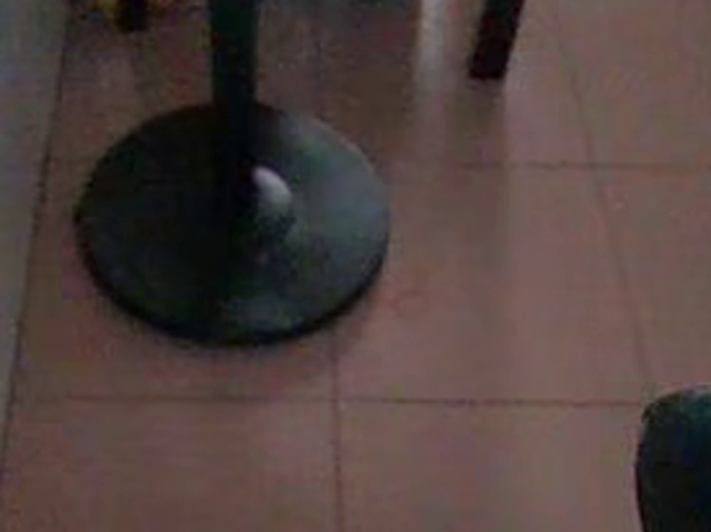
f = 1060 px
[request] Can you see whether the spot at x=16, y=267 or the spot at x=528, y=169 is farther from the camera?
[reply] the spot at x=528, y=169
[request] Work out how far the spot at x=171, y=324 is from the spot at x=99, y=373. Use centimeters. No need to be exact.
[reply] approx. 7 centimetres
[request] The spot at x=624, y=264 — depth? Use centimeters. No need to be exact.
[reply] approx. 98 centimetres
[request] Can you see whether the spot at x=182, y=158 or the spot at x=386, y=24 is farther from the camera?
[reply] the spot at x=386, y=24
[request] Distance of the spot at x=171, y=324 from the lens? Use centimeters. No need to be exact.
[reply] approx. 87 centimetres
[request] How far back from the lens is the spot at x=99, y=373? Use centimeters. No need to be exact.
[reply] approx. 86 centimetres
